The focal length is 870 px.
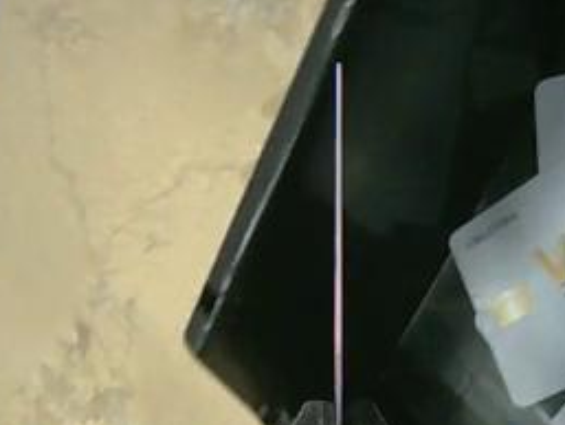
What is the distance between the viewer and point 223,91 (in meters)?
0.358

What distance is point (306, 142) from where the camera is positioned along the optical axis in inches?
8.17

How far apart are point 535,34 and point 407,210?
0.186ft

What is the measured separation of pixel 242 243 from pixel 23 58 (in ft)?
1.096

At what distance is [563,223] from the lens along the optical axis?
22.3 cm

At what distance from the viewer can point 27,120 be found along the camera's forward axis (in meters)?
0.502

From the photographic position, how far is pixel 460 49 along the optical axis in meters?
0.215

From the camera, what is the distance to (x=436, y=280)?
0.262 m

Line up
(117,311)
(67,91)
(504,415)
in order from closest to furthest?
(504,415), (117,311), (67,91)

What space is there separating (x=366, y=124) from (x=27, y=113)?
0.332m

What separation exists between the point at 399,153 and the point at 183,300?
176mm

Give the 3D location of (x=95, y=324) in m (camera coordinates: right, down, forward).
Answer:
(-0.093, 0.057, 0.438)

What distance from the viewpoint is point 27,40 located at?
502 mm

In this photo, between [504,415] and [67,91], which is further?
[67,91]

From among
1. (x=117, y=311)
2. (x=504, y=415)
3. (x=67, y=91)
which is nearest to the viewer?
(x=504, y=415)

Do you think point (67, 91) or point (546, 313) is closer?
point (546, 313)

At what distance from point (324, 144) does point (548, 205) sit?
6.7cm

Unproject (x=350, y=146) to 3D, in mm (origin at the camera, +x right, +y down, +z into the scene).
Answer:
(17, -16, 215)

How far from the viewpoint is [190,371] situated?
37.3 cm

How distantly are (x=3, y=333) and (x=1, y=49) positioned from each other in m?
0.167

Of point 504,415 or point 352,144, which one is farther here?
point 504,415

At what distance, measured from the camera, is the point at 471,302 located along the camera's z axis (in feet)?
0.823

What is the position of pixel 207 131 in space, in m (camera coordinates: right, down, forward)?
(-0.030, -0.032, 0.366)
